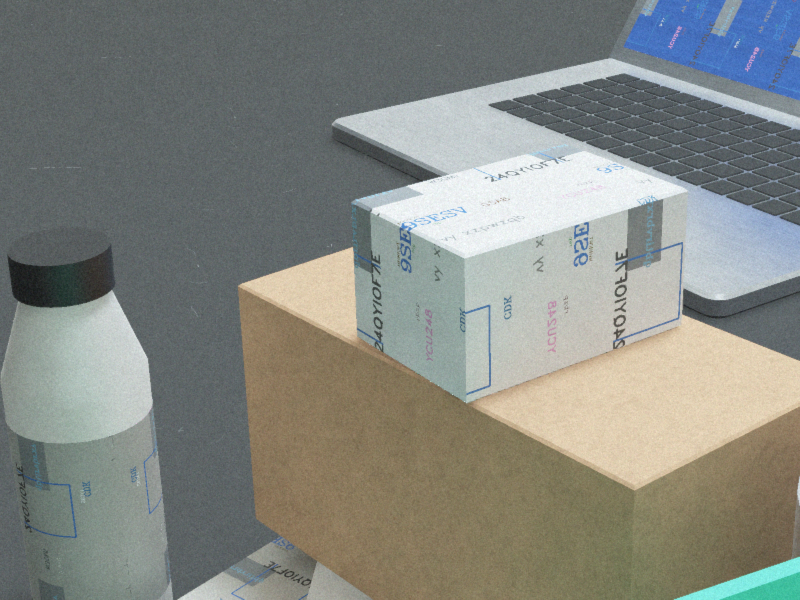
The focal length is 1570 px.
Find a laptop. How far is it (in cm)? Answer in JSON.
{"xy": [654, 117], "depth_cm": 94.5}
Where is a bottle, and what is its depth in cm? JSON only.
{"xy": [81, 426], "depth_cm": 45.8}
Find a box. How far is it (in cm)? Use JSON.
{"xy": [518, 268], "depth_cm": 39.6}
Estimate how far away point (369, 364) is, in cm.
43.4
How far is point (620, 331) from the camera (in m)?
0.426
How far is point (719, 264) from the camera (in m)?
0.738
